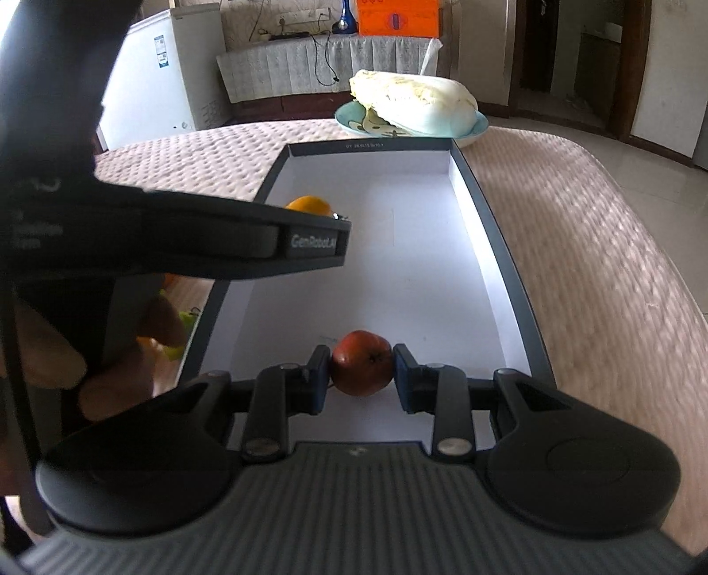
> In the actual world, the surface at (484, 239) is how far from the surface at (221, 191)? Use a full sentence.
The actual distance between the surface at (484, 239) and the surface at (221, 191) is close to 28.2 centimeters.
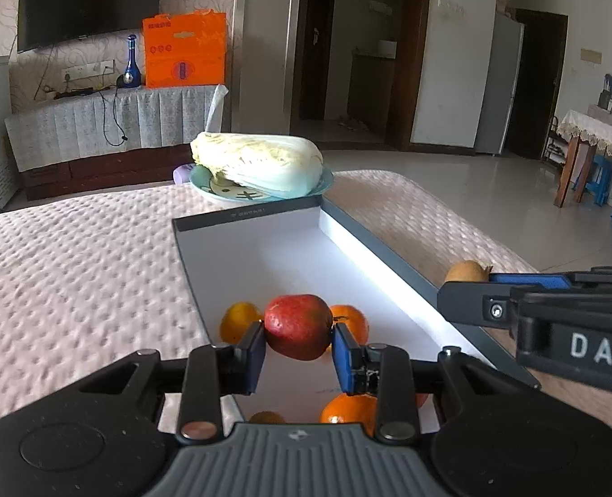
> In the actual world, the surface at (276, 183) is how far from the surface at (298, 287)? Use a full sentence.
The actual distance between the surface at (276, 183) and the surface at (298, 287) is close to 17.4 centimeters.
